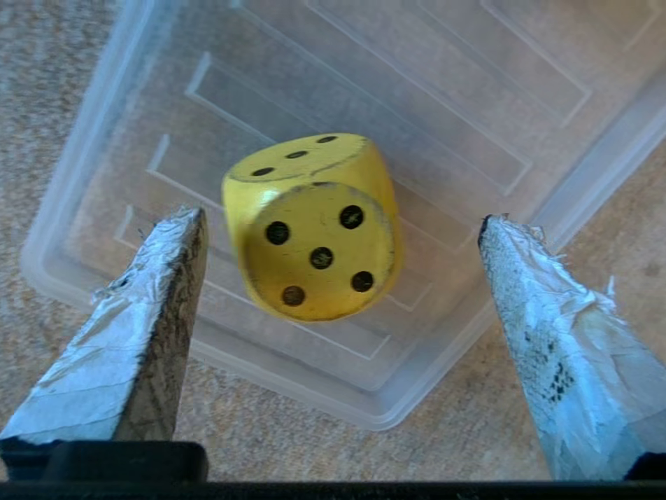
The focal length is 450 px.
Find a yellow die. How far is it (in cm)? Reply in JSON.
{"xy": [306, 191], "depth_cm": 12.8}
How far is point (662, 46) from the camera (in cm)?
17.3
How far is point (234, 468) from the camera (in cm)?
25.2
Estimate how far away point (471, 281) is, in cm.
21.1
